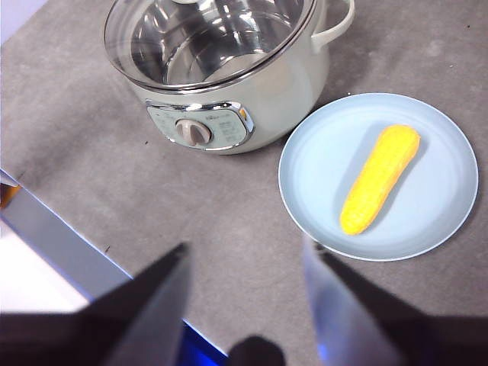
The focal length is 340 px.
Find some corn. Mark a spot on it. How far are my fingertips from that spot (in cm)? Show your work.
Where the fingertips would meet: at (249, 248), depth: about 13.4 cm
Corn: at (397, 144), depth: about 35.7 cm
Forward = object depth - fingertip depth = 35.7 - 13.4 = 22.3 cm
Right of the fingertips: about 15.3 cm
Down from the fingertips: about -6.5 cm
Total distance = sqrt(forward^2 + right^2 + down^2) = sqrt(22.3^2 + 15.3^2 + (-6.5)^2) = 27.8 cm
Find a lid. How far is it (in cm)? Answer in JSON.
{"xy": [166, 43], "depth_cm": 45.4}
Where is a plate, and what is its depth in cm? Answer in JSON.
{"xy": [429, 202], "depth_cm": 35.7}
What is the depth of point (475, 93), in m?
0.403
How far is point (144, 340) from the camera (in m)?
0.083
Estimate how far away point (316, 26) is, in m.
0.343
